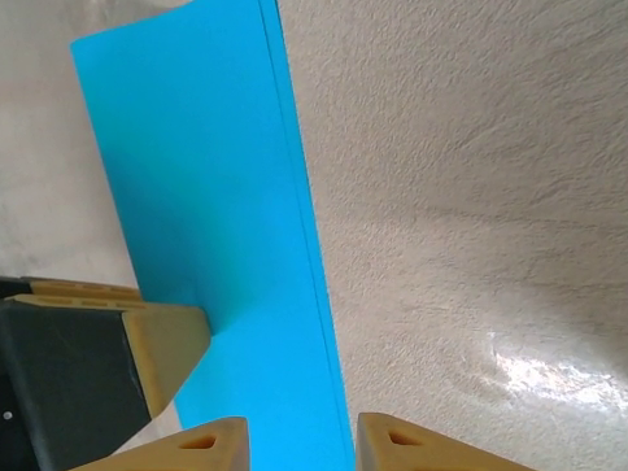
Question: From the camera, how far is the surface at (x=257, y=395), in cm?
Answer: 18.7 centimeters or so.

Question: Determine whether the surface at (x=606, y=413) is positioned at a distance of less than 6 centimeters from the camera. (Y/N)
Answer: N

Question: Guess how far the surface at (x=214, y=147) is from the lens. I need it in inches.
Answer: 6.2 inches from the camera.

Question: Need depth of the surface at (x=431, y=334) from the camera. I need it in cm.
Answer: About 12.1 centimeters.

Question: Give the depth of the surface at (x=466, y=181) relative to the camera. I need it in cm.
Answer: Roughly 10.2 centimeters.

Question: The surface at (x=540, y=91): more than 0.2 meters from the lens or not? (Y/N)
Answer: N

